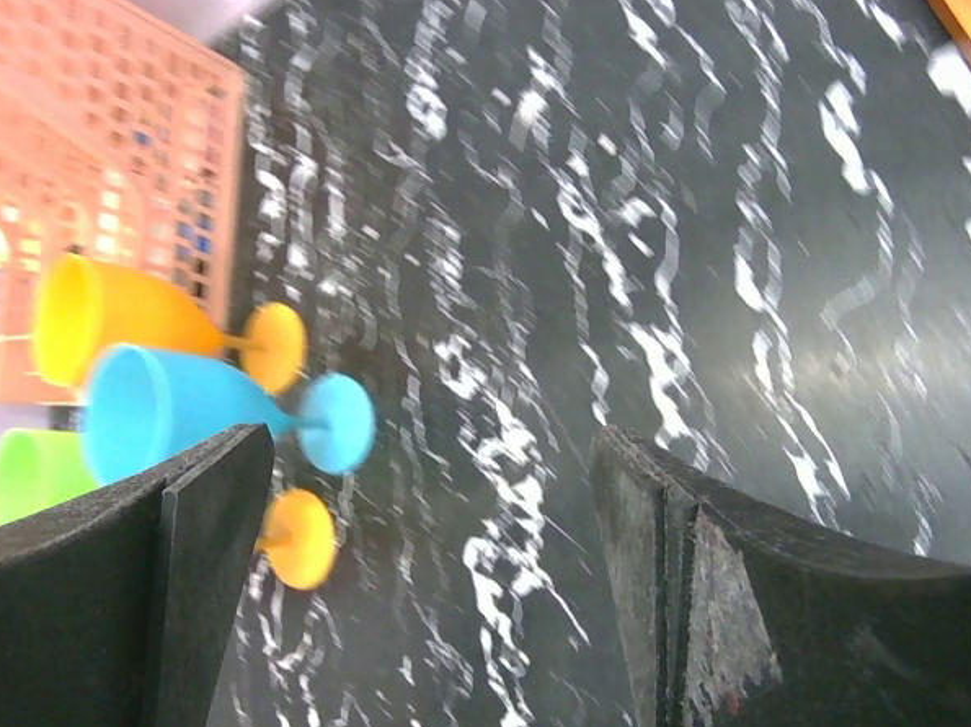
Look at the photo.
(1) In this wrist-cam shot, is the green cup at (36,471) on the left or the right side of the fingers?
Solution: left
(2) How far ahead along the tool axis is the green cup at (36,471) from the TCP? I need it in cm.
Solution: 14.0
